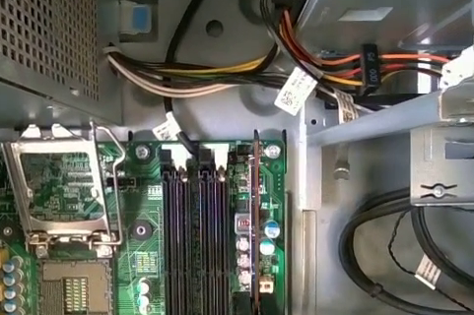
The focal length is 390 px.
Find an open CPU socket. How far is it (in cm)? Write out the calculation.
Location: (75, 293)
Opposite edges: (41, 296), (112, 295)
Size in the image = √((112 - 41)² + (296 - 295)²) = 71 px
Physical size ≈ 4.0 cm
Depth = focal length × physical size / size in the image = 390 × 4.0 / 71 = 22.0 cm
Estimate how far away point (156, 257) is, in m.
0.219
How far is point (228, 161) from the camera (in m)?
0.209
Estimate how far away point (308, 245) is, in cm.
23.3
